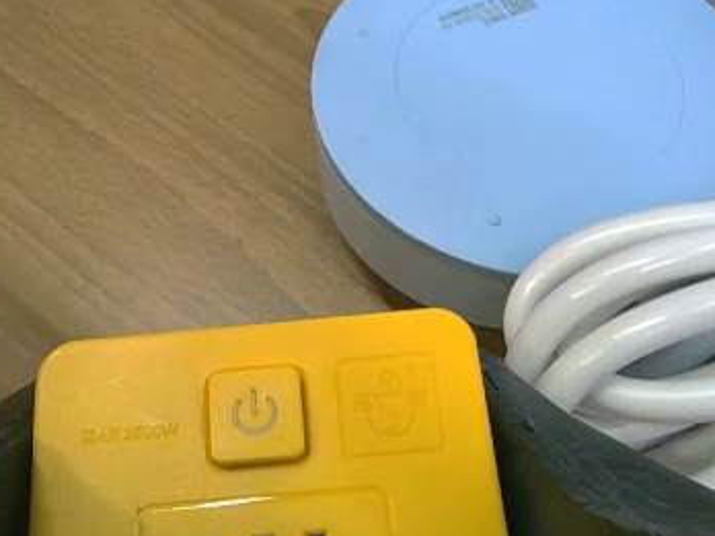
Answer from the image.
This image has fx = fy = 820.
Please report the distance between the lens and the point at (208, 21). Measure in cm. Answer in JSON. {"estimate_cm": 22.0}
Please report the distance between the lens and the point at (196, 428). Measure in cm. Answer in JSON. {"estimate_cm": 10.3}
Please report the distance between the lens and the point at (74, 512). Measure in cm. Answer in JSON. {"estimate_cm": 9.8}
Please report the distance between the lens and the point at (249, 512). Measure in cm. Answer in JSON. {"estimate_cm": 9.8}
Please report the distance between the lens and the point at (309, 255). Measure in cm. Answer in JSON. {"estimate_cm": 19.5}
